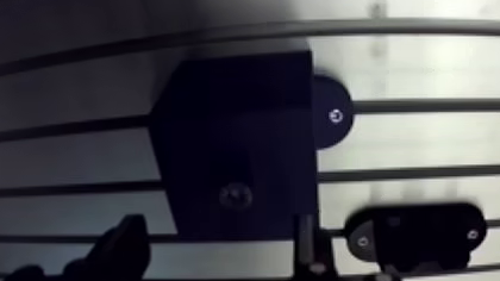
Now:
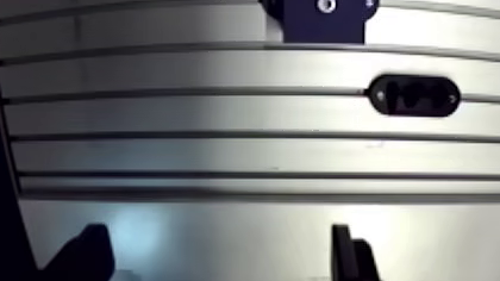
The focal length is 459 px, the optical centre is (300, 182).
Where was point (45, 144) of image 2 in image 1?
out of view
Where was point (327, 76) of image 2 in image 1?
hidden
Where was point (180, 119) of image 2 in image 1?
hidden
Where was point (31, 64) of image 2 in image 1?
out of view
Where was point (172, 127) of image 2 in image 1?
hidden
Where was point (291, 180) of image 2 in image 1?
out of view
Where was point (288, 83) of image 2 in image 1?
hidden
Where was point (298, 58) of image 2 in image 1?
hidden
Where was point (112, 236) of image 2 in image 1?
out of view
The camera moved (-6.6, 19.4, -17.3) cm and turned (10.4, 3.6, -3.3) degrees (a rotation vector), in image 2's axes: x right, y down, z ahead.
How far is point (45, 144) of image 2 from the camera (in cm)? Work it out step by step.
Match in image 1: out of view, so can't triangulate
Depth: about 50.5 cm
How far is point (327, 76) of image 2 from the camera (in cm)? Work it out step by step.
Match in image 1: hidden, so can't triangulate
Depth: about 48.1 cm
